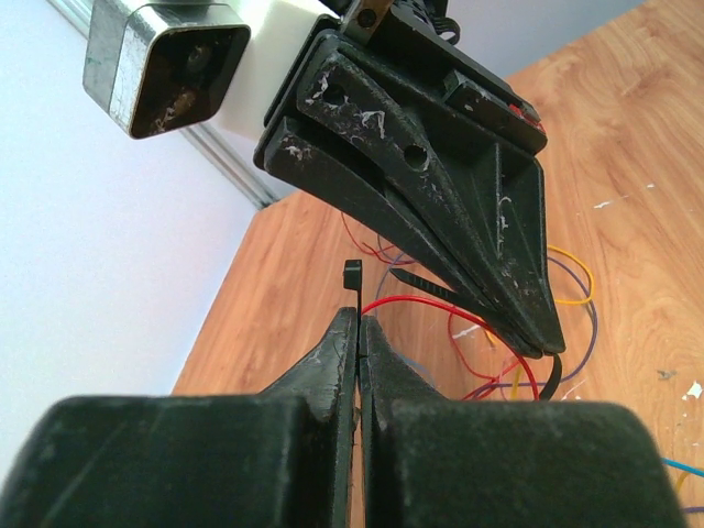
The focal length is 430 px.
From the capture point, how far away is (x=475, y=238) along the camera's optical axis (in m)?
0.143

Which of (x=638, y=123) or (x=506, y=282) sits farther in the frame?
(x=638, y=123)

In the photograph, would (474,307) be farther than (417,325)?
No

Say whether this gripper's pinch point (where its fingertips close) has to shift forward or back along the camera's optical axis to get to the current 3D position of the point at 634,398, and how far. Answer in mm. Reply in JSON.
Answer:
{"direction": "forward", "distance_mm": 83}

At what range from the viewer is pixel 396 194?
0.512 feet

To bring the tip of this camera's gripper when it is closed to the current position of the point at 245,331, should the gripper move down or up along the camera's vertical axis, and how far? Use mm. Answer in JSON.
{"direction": "down", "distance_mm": 61}

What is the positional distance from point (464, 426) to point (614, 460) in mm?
11

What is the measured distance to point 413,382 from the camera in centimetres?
8.6

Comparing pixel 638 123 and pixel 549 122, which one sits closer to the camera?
pixel 638 123

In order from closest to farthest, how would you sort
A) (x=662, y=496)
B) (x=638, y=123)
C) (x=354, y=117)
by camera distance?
1. (x=662, y=496)
2. (x=354, y=117)
3. (x=638, y=123)

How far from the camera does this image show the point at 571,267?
0.310 meters

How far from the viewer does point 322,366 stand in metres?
0.094

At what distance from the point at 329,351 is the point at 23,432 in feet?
1.601

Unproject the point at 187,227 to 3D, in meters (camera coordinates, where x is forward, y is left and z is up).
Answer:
(0.682, 0.272, 0.065)

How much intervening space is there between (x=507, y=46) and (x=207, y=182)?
0.519m

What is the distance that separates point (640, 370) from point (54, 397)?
0.543 meters

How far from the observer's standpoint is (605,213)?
1.057 ft

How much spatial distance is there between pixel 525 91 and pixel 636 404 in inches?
15.34

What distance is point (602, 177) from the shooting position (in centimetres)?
34.7

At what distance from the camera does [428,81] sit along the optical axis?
0.161m

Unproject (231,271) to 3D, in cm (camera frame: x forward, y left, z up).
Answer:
(68.6, 20.3, -0.5)

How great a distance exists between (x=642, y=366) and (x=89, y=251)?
0.592 meters

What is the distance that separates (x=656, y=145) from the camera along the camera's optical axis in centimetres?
33.4

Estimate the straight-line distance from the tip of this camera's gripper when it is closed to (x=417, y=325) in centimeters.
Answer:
22.6

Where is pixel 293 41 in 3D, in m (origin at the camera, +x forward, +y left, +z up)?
(0.147, 0.023, 0.078)

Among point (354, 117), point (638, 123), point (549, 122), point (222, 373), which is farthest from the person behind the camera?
point (222, 373)

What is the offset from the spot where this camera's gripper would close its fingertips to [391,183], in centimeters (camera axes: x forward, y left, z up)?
(0.4, -1.2, 4.9)
